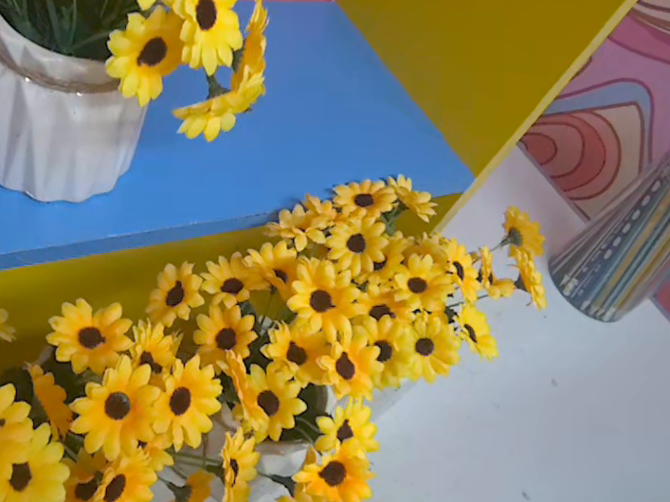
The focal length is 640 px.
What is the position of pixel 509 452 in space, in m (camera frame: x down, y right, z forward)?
(0.150, 0.129, 0.550)

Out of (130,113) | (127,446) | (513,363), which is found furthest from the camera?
(513,363)

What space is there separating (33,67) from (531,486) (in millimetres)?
464

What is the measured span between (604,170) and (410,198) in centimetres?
52.9

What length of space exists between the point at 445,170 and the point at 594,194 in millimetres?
478

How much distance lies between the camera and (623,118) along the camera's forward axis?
863mm

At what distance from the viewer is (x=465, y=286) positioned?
41.3 cm

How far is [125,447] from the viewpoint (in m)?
0.241

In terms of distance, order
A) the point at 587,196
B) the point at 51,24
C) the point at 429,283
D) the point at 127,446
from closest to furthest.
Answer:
the point at 127,446 < the point at 51,24 < the point at 429,283 < the point at 587,196

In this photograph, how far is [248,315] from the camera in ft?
1.071

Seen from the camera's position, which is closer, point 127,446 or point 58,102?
point 127,446

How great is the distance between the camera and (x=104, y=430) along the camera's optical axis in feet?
0.788

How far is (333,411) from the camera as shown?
33.2 cm

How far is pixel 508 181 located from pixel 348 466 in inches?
22.11

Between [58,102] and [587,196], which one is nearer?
[58,102]

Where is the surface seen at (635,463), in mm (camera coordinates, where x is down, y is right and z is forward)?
(168, 238, 610)

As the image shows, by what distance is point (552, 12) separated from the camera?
440 millimetres

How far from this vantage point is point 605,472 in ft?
1.925

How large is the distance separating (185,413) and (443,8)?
352 millimetres

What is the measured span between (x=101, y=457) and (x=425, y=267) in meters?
0.220

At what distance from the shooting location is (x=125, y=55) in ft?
0.765

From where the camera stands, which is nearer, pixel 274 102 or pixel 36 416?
pixel 36 416

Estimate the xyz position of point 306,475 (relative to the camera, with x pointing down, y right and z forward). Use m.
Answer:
(0.096, -0.015, 0.294)
